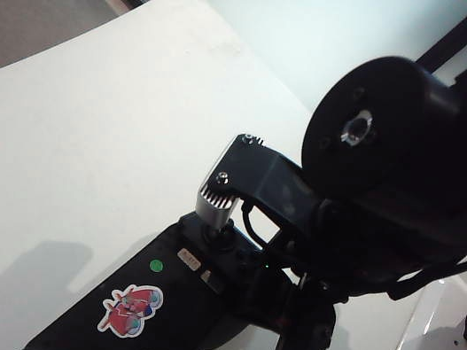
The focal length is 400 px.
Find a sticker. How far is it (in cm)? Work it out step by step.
Pixel: (140, 310)
Edge pixels: (103, 304), (154, 316)
Apparent size = sqrt((154 - 103)^2 + (316 - 304)^2) = 52 px
Physical size ≈ 3.7 cm
Depth = focal length * physical size / apparent size = 400 * 3.7 / 52 = 28.5 cm
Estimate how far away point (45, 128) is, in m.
0.354
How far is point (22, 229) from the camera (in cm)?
30.6
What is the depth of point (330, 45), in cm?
122.8
